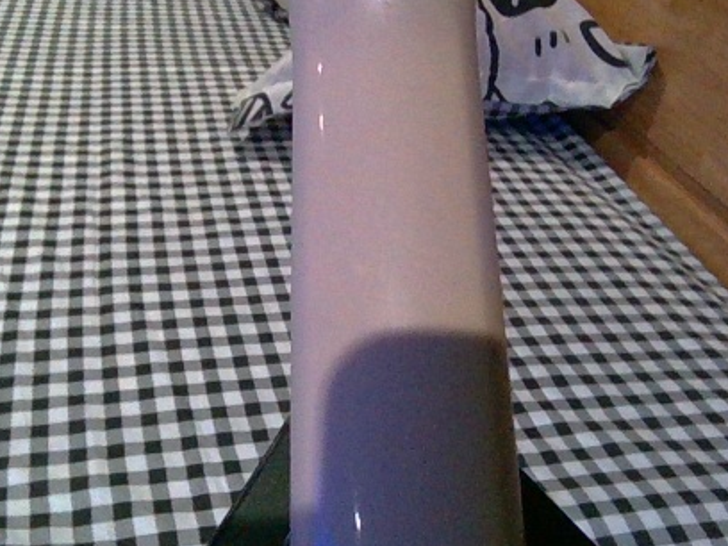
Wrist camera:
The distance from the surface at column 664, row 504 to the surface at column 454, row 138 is 16.1 in.
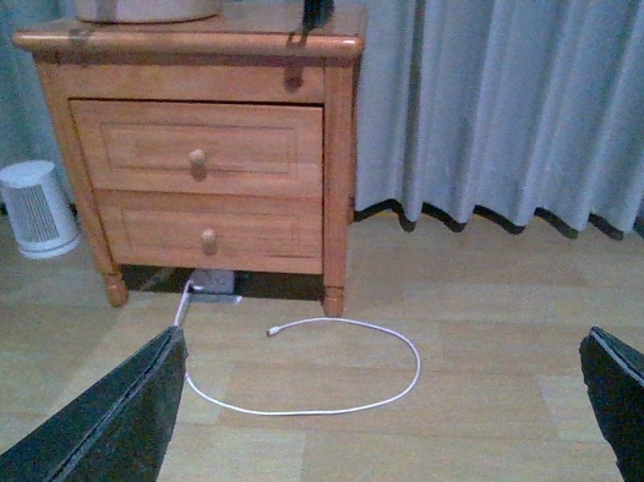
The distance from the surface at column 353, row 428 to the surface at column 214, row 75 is 21.5 in.
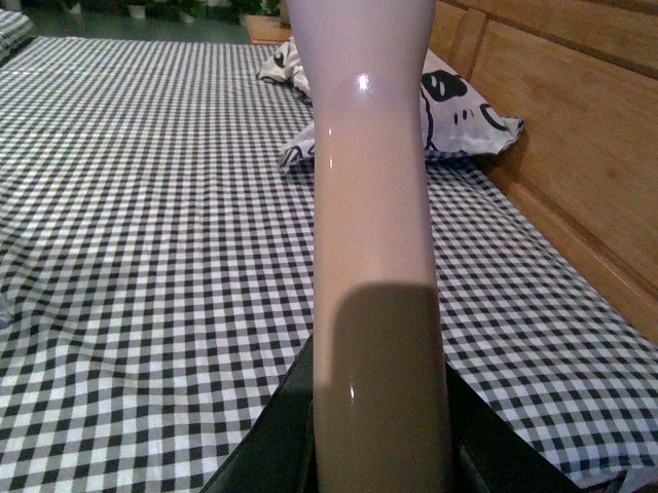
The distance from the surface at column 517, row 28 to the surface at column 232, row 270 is 24.8 in.
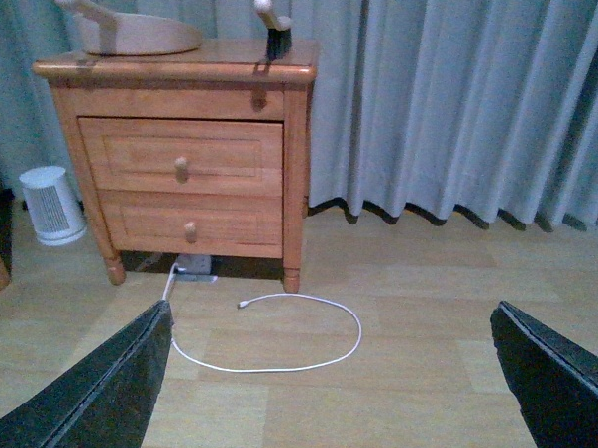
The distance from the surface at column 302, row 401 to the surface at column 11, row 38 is 43.0 in.
